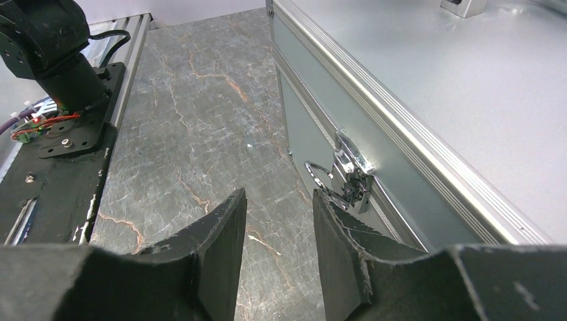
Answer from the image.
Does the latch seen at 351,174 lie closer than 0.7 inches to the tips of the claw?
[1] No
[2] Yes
[1] No
